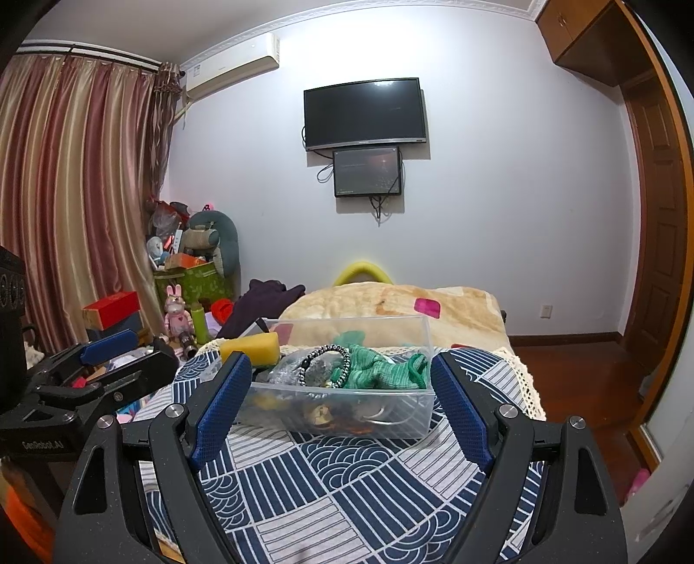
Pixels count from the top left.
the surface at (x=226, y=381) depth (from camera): 88 millimetres
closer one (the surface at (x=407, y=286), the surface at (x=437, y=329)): the surface at (x=437, y=329)
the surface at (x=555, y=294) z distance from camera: 1341 millimetres
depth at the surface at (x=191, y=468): 53 millimetres
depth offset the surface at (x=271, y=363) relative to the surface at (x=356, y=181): -1163 millimetres
